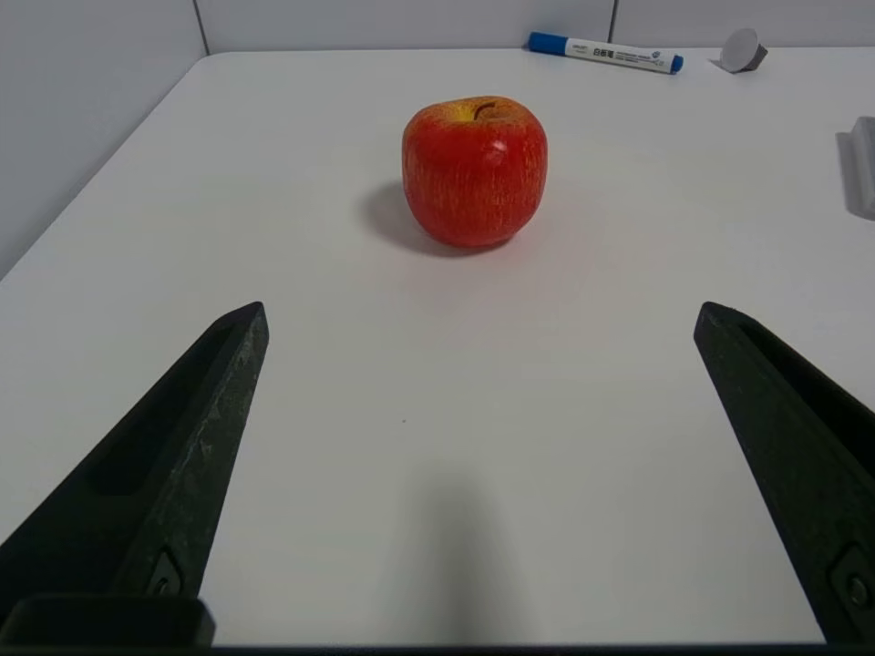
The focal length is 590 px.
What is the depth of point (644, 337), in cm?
30.3
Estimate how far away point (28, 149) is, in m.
0.39
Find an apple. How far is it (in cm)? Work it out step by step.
Pixel: (472, 139)
Endpoints: (474, 97), (474, 247)
Size in pixels = 247 - 97 = 150 px
True size ≈ 8.3 cm
Depth = focal length · true size / size in pixels = 590 · 8.3 / 150 = 32.6 cm
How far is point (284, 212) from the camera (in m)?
0.39
